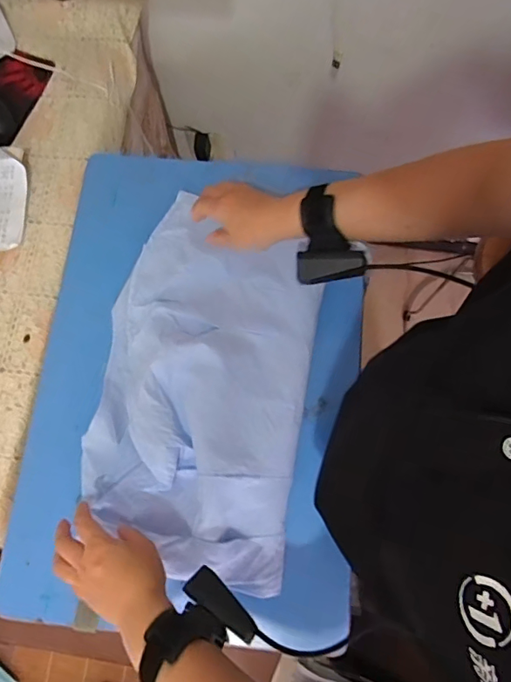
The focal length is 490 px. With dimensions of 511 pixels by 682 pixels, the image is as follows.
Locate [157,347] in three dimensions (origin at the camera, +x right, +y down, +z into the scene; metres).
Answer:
(-0.113, 0.008, 0.561)

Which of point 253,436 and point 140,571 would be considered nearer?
point 140,571

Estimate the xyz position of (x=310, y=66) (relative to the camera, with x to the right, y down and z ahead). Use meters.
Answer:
(0.105, -0.520, 0.922)

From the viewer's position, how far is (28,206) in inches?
27.58

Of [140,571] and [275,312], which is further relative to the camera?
[275,312]

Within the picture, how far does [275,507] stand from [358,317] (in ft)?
0.774

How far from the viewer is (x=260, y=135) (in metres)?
1.104

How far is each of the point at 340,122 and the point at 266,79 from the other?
0.634ft

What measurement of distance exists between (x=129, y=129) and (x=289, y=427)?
0.590 meters

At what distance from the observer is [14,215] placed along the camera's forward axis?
27.07 inches

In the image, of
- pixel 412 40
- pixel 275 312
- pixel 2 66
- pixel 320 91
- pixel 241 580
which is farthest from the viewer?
pixel 320 91

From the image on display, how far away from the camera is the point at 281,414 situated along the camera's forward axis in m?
0.555

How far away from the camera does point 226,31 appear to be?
0.861 m

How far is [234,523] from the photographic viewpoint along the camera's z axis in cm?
52.2

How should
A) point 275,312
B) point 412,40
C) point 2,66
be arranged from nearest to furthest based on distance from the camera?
point 275,312 → point 2,66 → point 412,40

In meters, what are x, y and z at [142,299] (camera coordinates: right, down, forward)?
(-0.142, -0.052, 0.612)

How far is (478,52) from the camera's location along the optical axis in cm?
84.1

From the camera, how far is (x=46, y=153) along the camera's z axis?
727 mm

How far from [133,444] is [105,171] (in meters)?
0.383

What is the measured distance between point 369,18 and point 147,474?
31.14 inches

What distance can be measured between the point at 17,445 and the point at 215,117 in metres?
0.790

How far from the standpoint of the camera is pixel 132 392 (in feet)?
1.914

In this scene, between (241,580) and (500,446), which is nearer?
(500,446)
